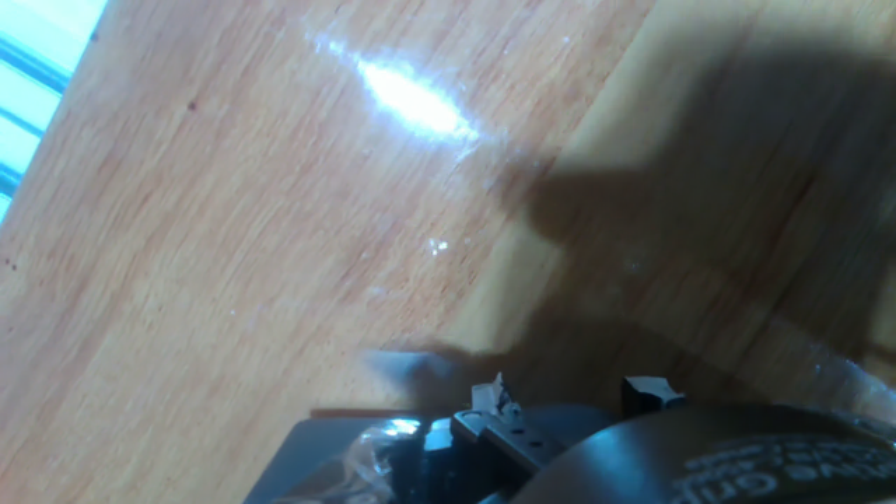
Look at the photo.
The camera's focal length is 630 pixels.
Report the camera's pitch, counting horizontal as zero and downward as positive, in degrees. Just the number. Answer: 80
